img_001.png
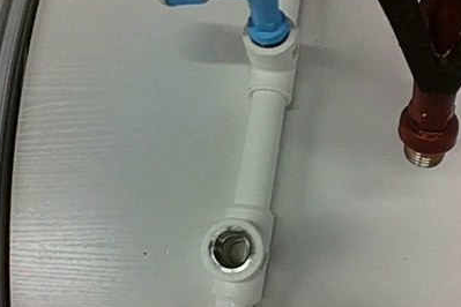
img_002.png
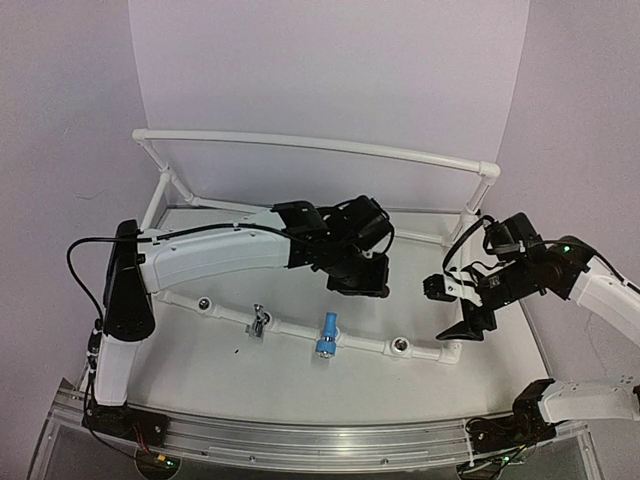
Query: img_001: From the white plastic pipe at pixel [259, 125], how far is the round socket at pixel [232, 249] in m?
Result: 0.097 m
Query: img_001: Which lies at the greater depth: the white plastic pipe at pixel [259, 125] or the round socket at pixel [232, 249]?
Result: the white plastic pipe
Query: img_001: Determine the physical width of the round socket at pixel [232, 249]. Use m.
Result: 0.037 m
